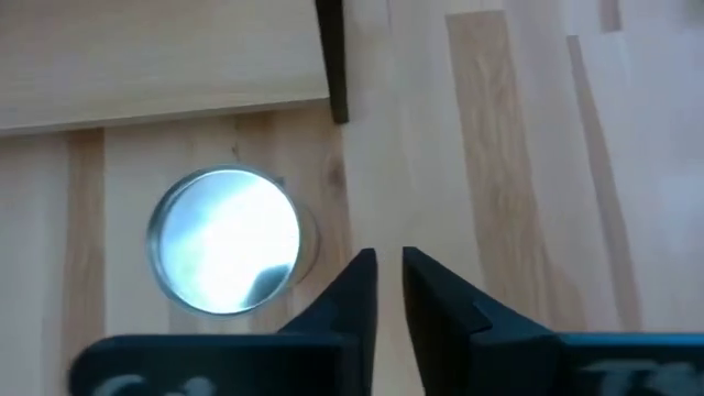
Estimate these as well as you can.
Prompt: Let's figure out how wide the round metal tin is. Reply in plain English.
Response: 6.6 centimetres

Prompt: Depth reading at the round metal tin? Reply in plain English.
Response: It's about 15.3 centimetres away.

